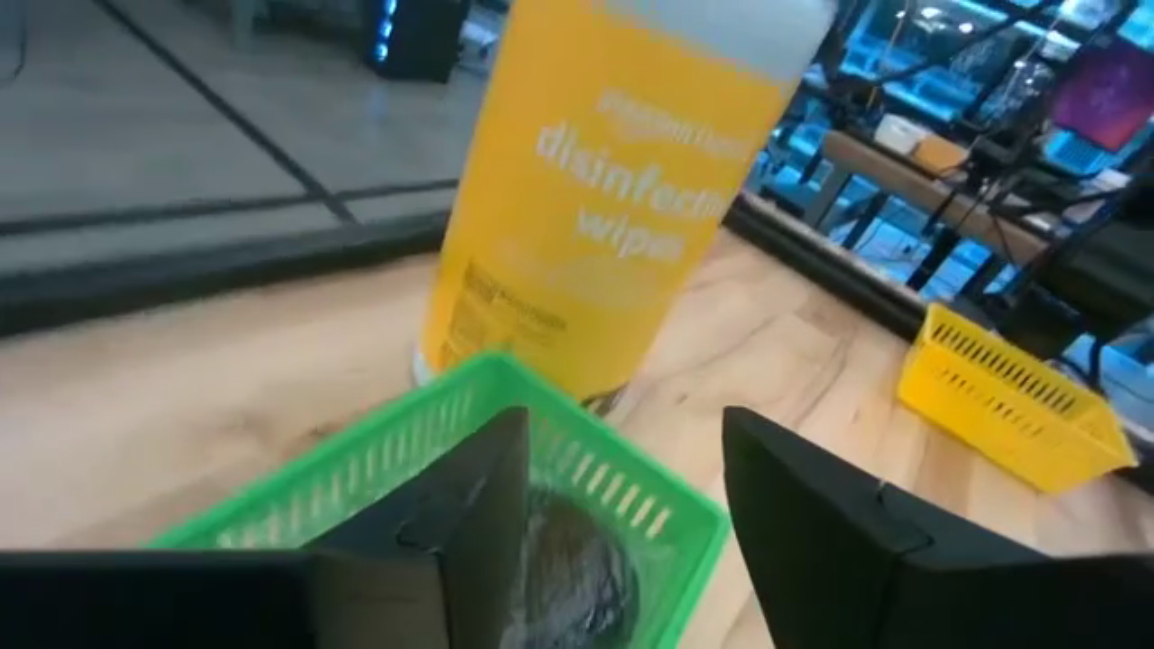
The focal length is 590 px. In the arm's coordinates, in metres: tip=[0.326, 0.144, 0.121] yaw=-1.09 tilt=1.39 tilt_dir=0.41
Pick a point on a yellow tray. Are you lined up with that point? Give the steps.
Yellow tray: pixel (1039, 424)
Where the gripper would land, going straight down: below the picture
Error right in the picture ~ 0.366 m
Error up in the picture ~ 0.237 m
Picture right, in the arm's axes = (cos(yaw), sin(yaw)) = (cos(-1.09), sin(-1.09)) = (0.462, -0.887)
Picture up, in the arm's axes = (-sin(yaw), cos(yaw)) = (0.887, 0.462)
Move = error right * picture right + error up * picture up = 0.366 * (0.462, -0.887) + 0.237 * (0.887, 0.462) = (0.379, -0.215) m
Goal = tip + move = (0.326, 0.144) + (0.379, -0.215) = (0.705, -0.071) m
Distance to move = sqrt(0.379**2 + (-0.215)**2) = 0.436 m
Lined up (within 0.02 m)? 0.436 >= 0.02, so no
